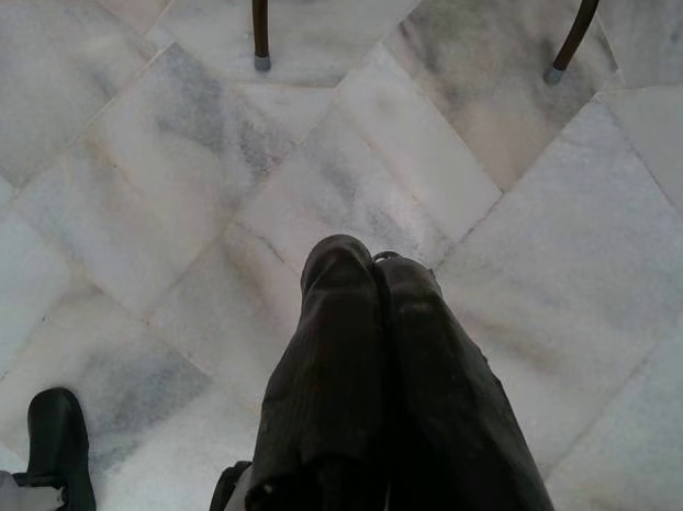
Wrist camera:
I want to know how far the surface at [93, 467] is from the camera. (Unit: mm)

641 mm.

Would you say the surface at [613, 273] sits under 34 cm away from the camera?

no

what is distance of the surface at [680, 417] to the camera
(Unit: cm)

The depth is 69.1 cm.

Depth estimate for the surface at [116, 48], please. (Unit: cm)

Depth: 70.9 cm.

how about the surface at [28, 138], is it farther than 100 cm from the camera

no

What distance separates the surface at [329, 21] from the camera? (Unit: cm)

The depth is 72.3 cm.

